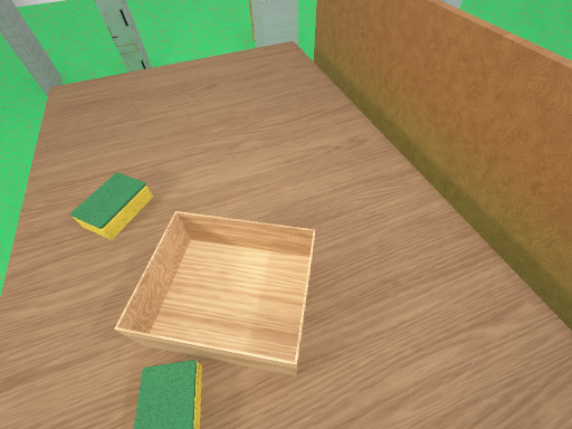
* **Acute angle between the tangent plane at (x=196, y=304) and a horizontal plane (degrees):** 0
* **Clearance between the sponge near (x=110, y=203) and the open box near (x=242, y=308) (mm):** 126
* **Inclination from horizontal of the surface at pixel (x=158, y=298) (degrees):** 89
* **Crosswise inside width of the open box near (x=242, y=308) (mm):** 172
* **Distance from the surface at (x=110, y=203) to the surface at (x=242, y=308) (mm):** 303
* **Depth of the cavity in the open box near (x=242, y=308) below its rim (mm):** 78
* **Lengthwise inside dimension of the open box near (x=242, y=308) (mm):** 210
